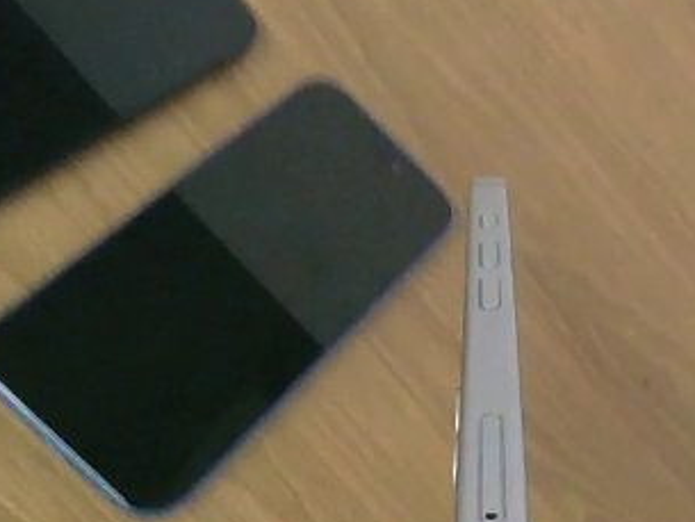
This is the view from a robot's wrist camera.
If I'm looking through this camera, how far away is the slim grey phone at [488, 393]? No need to be exact. Answer in a sentence. The slim grey phone at [488, 393] sits about 5 inches away.
Distance of the spot at [71, 484] from the lens? No need to be exact. Answer in a sentence. The camera is 10 inches from the spot at [71, 484].
What's the straight distance from the slim grey phone at [488, 393] over to the spot at [71, 484]? No need to be exact. Tell me briefly. Approximately 7 inches.
For the spot at [557, 192] and the spot at [238, 263], which is farther from the camera? Answer in a sentence. That would be the spot at [557, 192].
i need the depth for the spot at [90, 90]
No need to be exact. Answer in a sentence. I'd estimate 11 inches.
Compute the norm of the vector from the spot at [158, 434] to the spot at [557, 192]. No need to be exact. Tell me briefly. Roughly 7 inches.
What is the depth value of the spot at [51, 140]? No need to be exact. Answer in a sentence. I'd say 11 inches.
Let me know the depth of the spot at [315, 445]. No need to be exact. Answer in a sentence. That's 11 inches.
